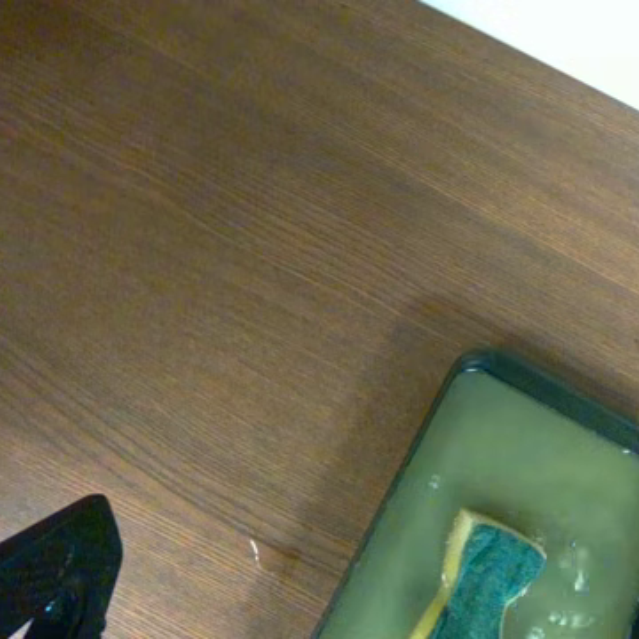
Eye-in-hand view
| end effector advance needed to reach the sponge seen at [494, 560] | 17.1 cm |
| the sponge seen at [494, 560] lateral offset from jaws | right: 5.2 cm |
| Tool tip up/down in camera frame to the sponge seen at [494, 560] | down |
